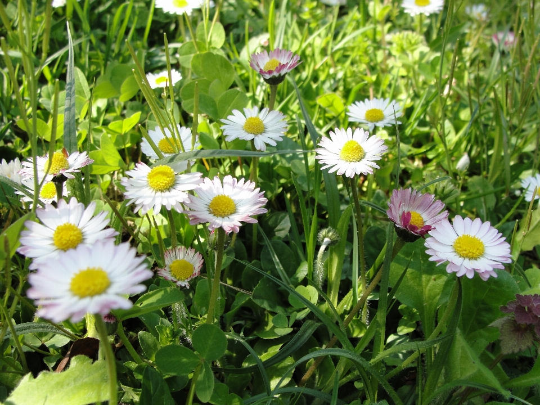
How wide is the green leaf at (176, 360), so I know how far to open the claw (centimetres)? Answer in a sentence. In reality, the green leaf at (176, 360) is 0.7 centimetres wide.
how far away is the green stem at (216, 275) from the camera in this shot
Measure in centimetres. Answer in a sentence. The distance from the camera to the green stem at (216, 275) is 16.2 centimetres.
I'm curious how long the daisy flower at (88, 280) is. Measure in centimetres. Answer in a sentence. Tip to tip, the daisy flower at (88, 280) measures about 2.3 centimetres.
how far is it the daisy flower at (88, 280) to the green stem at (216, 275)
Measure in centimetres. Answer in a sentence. From the daisy flower at (88, 280) to the green stem at (216, 275) it is 3.9 centimetres.
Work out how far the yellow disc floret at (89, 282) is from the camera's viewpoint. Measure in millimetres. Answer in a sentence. From the viewpoint of this photo, the yellow disc floret at (89, 282) is 130 millimetres away.
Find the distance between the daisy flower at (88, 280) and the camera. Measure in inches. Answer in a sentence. From the viewpoint of this photo, the daisy flower at (88, 280) is 5.1 inches away.
